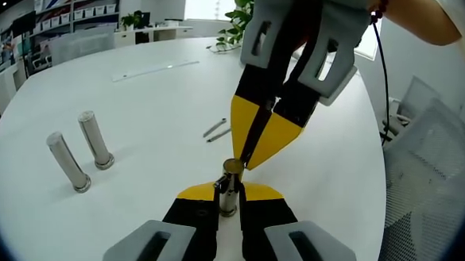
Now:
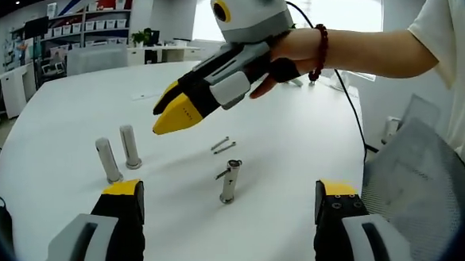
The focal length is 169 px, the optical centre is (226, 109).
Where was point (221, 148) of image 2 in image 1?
[216, 134]
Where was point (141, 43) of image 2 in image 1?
[131, 26]
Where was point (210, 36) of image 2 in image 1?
[202, 15]
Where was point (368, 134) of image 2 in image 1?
hidden
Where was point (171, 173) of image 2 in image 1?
[150, 172]
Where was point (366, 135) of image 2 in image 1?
hidden
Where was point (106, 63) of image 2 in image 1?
[92, 47]
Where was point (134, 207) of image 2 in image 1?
on the gripper
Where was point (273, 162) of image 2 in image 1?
[285, 149]
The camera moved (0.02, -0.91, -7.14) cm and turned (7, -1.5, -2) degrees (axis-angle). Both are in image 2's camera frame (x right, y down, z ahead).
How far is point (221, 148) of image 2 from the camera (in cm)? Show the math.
In image 1: (216, 134)
Lens distortion: small
With the camera's turn undone = (216, 134) rotated by (-7, 1.5, 2) degrees = (219, 155)
Disparity in y = 155 - 148 = 7 px, too small to triangulate
Depth: about 29.4 cm
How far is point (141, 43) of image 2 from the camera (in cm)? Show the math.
In image 1: (131, 26)
Lens distortion: too large to triangulate
Depth: about 284.5 cm
